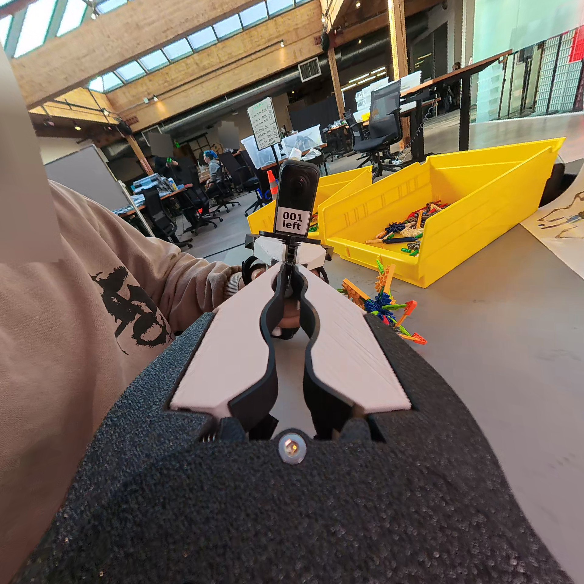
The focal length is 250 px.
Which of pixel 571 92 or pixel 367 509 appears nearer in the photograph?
pixel 367 509

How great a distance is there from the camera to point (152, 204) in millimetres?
3348

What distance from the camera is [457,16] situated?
16.341ft

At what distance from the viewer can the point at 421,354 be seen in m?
0.254

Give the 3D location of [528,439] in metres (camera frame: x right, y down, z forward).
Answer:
(0.165, 0.103, 0.171)

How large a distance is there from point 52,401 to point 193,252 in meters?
3.724

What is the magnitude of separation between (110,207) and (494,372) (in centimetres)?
345.9

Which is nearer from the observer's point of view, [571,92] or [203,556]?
[203,556]

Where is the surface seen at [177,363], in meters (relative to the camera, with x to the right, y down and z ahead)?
(-0.035, 0.022, 0.075)

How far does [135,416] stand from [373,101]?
4496mm

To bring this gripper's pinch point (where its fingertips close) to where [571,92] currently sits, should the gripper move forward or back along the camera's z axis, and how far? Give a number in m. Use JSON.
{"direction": "forward", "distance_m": 3.228}

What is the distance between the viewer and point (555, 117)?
11.235 feet

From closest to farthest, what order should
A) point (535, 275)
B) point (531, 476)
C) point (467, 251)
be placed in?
point (531, 476) < point (535, 275) < point (467, 251)

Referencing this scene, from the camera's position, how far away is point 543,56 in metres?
3.559

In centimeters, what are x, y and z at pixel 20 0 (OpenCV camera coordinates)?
(-378.3, -406.7, 341.8)

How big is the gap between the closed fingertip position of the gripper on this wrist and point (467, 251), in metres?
0.316

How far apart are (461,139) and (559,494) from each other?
361.9 cm

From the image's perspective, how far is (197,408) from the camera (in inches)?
2.50

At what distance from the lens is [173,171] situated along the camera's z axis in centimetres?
430.5

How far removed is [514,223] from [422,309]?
232 millimetres

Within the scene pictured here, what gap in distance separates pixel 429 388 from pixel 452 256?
0.324 m

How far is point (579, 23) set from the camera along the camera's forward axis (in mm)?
3032

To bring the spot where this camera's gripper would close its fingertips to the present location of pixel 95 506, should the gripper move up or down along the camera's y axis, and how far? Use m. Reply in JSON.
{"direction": "down", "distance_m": 0.055}

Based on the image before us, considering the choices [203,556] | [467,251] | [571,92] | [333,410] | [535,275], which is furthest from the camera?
[571,92]

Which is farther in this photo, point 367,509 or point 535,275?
point 535,275

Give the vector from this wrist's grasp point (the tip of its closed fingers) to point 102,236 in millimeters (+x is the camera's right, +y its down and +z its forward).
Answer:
(-270, -65, 197)

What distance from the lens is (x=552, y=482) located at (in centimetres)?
15.1
